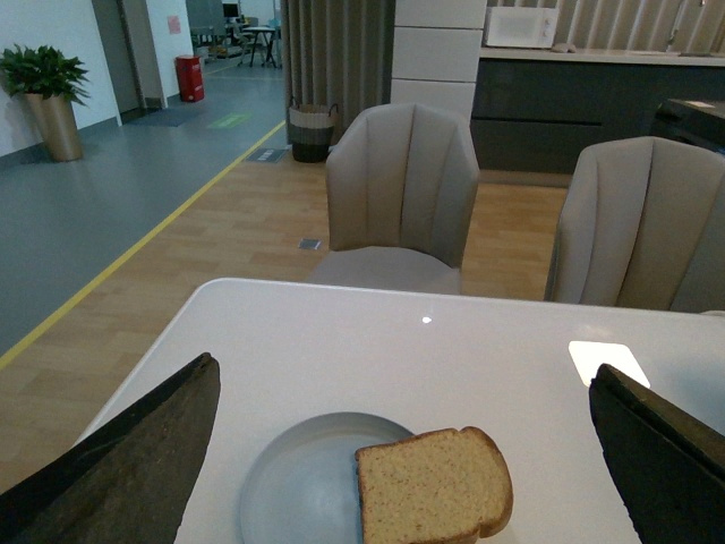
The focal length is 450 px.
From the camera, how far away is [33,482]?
63 mm

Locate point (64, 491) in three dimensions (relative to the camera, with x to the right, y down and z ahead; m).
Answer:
(-0.041, 0.029, 0.061)

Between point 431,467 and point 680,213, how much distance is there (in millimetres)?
1031

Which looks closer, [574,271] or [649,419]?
[649,419]

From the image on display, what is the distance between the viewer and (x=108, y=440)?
0.232 feet

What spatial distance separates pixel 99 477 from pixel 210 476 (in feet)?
1.524

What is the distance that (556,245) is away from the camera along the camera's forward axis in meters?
1.100

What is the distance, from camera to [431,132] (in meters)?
1.195

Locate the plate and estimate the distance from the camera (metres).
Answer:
(296,477), 0.470 metres

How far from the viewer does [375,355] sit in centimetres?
65.4

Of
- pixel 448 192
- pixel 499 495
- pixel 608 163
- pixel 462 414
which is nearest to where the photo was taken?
pixel 499 495

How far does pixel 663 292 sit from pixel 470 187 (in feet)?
1.892

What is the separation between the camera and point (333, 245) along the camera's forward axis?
135.4 centimetres

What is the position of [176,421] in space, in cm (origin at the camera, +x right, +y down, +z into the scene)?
(-3.3, 2.5, 8.0)

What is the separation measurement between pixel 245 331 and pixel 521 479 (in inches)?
17.23

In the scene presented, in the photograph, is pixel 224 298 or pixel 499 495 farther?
pixel 224 298

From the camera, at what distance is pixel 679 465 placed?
7.5cm

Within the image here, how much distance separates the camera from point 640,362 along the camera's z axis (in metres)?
0.644
